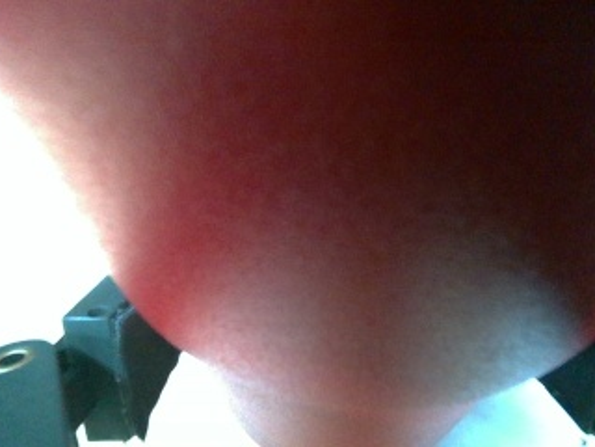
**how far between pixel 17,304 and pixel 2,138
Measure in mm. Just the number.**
145

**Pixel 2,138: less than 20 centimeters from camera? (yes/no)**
No.

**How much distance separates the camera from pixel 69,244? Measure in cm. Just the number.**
21.0

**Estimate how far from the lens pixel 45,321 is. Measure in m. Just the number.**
0.181

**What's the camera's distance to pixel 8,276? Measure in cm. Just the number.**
19.7

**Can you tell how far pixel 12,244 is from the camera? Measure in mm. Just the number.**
211

